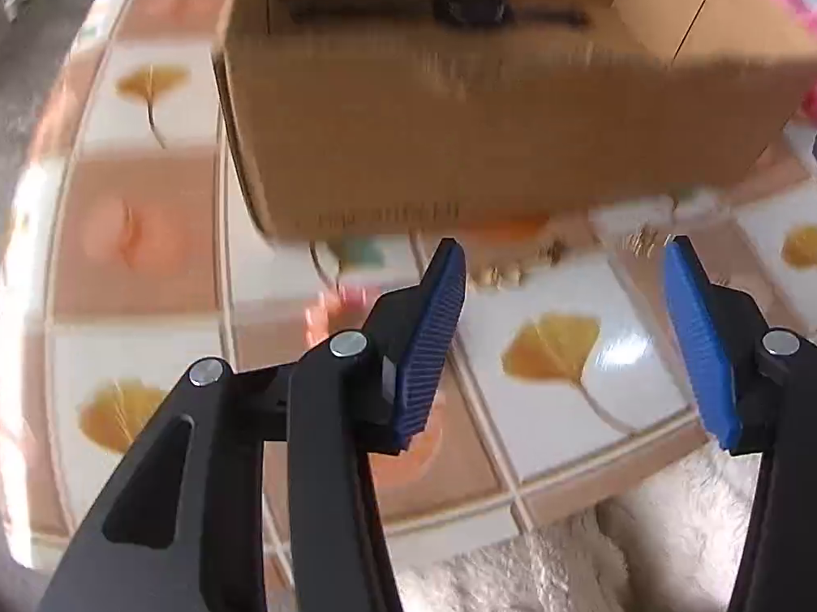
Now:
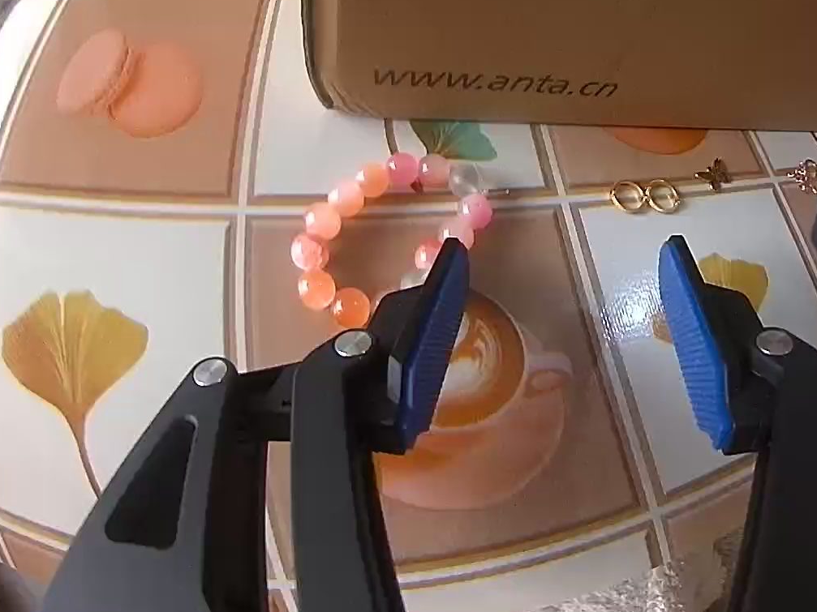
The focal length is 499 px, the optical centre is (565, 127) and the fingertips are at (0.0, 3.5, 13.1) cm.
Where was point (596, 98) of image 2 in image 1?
[447, 214]
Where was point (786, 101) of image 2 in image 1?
[613, 184]
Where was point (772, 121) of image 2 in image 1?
[611, 196]
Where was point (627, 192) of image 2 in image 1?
[481, 273]
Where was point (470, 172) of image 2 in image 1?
[369, 277]
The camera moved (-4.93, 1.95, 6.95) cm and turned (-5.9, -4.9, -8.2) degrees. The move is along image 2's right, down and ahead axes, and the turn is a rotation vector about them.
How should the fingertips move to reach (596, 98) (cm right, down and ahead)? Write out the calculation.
Same point in image 1: (447, 214)
Lens distortion: small
Without the rotation = (447, 214) rotated by (5.9, 4.9, 8.2) degrees = (485, 147)
Shift in x = 485 - 596 = -111 px
Pixels from centre = 485 - 565 = -80 px
Depth = (focal length · move right - pixels from centre · move ahead) / shift = (499 · (-4.93) - (-80) · 6.95) / (-111) = (-2460.07 - (-556)) / (-111) = -1904.07 / (-111) = 17.2 cm
Right of the camera = (x - centre x) · depth / focal length = (596 - 565) · 17.2 / 499 = 1.1 cm
Down from the camera = (y - centre y) · depth / focal length = (98 - 127) · 17.2 / 499 = -1.0 cm
From the fingertips = (right, down, depth) - fingertips = (1.1, -1.0, 17.2) - (0.0, 3.5, 13.1) = (1.1, -4.5, 4.1) cm
Between the fingers? no
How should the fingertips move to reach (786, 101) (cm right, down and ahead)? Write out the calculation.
Same point in image 1: (613, 184)
Lens distortion: too large to triangulate
Depth ≈ 19.6 cm
Right of the camera ≈ 9.3 cm
Down from the camera ≈ -1.1 cm
From the fingertips = (right, down, depth) - fingertips = (9.3, -1.1, 19.6) - (0.0, 3.5, 13.1) = (9.3, -4.6, 6.5) cm
Between the fingers? no
